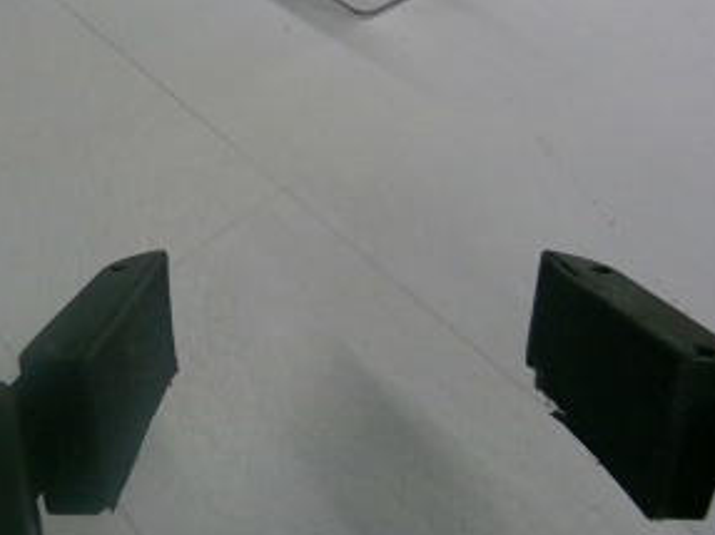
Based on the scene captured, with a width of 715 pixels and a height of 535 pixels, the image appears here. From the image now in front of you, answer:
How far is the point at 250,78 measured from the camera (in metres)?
0.205

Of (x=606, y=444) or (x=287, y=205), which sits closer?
(x=606, y=444)

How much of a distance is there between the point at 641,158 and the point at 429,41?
0.095 m

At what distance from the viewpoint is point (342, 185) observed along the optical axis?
181mm

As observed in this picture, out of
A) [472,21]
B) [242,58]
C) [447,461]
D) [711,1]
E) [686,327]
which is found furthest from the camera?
[711,1]

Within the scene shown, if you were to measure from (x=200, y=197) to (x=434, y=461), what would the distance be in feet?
0.344

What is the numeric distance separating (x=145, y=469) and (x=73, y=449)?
0.224 ft

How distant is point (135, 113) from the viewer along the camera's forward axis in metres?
0.188

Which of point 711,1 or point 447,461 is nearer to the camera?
point 447,461

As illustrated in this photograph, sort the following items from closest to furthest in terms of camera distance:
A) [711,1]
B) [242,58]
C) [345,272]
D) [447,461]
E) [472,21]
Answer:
[447,461]
[345,272]
[242,58]
[472,21]
[711,1]

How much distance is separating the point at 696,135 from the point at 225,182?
17.8cm

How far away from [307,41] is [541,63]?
98mm

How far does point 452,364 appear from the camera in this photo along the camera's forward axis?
0.499 feet

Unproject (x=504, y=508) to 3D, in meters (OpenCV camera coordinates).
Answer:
(0.035, 0.058, 0.134)

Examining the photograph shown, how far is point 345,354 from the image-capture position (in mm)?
149

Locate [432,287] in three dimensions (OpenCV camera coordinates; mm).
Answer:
(22, 6, 165)

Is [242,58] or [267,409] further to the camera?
[242,58]

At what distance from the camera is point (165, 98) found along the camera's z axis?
19.4 cm

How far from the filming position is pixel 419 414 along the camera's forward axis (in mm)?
144

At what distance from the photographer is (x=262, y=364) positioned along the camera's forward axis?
14.4 cm

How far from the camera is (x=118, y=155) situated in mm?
176

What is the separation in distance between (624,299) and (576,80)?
0.173 m

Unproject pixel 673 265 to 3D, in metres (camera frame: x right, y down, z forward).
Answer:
(0.099, -0.001, 0.181)
